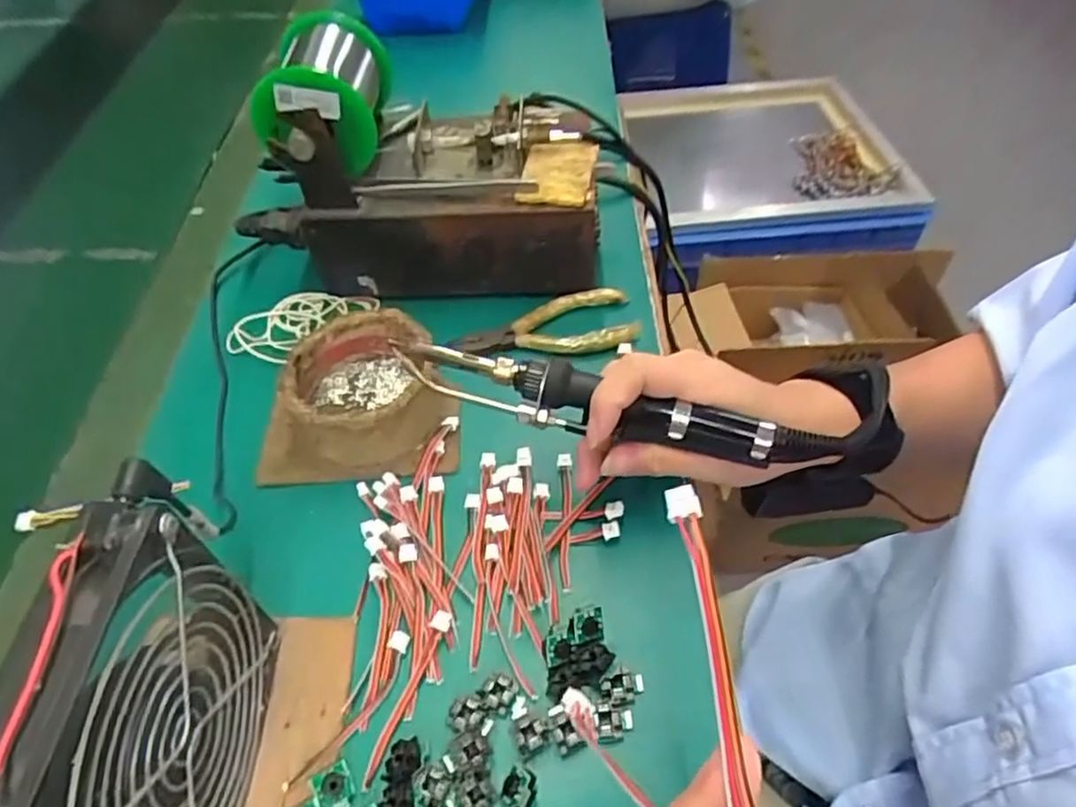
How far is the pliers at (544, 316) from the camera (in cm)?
42.3
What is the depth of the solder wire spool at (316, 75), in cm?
41.1
